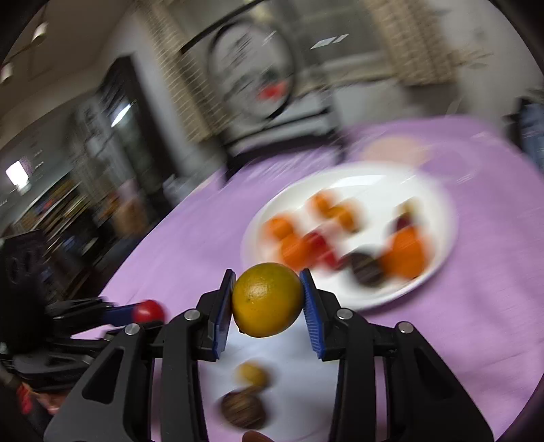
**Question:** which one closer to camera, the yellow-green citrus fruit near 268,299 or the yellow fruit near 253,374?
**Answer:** the yellow-green citrus fruit

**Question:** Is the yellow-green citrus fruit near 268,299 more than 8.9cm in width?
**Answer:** no

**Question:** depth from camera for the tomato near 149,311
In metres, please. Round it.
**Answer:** about 0.14m

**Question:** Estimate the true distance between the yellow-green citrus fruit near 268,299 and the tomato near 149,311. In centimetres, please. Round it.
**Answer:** about 11cm

